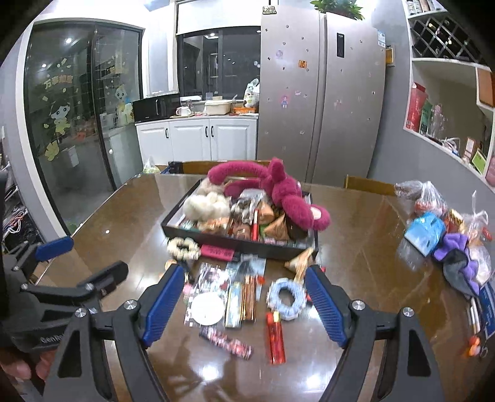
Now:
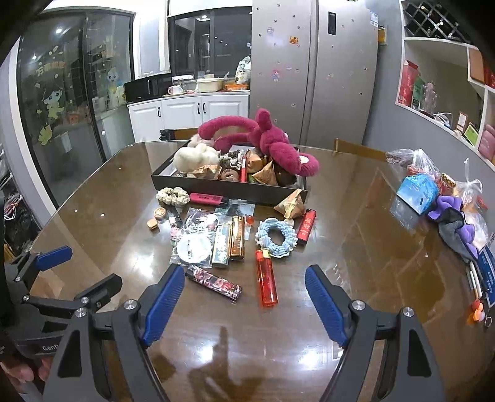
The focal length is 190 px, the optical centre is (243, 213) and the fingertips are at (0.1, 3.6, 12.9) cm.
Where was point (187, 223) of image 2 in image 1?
[200, 280]
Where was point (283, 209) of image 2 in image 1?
[294, 269]
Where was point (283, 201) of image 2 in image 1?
[295, 260]
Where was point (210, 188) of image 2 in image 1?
[222, 242]
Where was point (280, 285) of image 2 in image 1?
[288, 345]
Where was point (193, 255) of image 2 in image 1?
[207, 318]
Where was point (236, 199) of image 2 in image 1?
[248, 255]
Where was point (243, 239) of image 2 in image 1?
[254, 301]
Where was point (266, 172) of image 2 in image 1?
[278, 227]
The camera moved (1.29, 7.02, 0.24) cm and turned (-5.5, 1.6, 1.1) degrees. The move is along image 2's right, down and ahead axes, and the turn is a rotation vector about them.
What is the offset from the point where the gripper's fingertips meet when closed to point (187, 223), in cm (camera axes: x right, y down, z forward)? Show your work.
In image 1: (200, 280)
Lens distortion: too large to triangulate
Depth: about 30.5 cm
Right of the camera: about -9.3 cm
Down from the camera: about 1.6 cm
From the fingertips = (right, down, depth) - fingertips = (-9.3, 1.6, 30.5) - (0.1, 3.6, 12.9) = (-9.4, -2.0, 17.6) cm
Would closing now pinch that exact spot? no
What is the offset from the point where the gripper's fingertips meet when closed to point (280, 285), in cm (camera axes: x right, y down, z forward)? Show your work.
In image 1: (288, 345)
Lens distortion: too large to triangulate
Depth: about 23.9 cm
Right of the camera: about 4.9 cm
Down from the camera: about 9.6 cm
From the fingertips = (right, down, depth) - fingertips = (4.9, 9.6, 23.9) - (0.1, 3.6, 12.9) = (4.8, 6.0, 11.0) cm
Would closing now pinch that exact spot? no
